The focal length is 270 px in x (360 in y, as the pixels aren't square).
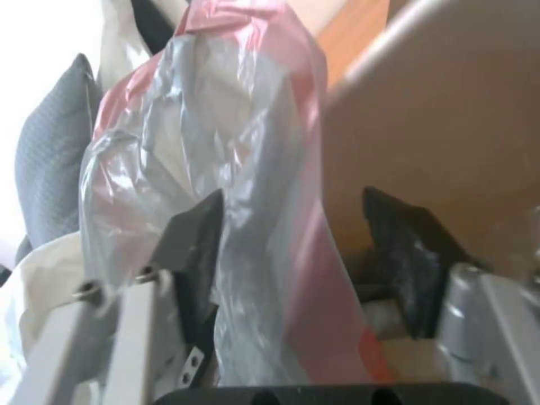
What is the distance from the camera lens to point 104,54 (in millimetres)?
641

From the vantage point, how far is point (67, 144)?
1.835 ft

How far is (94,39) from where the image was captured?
0.64 metres

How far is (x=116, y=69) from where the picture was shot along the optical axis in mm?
661

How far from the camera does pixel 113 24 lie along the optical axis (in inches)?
25.29

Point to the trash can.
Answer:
[450,124]

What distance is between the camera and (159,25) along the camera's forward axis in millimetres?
710
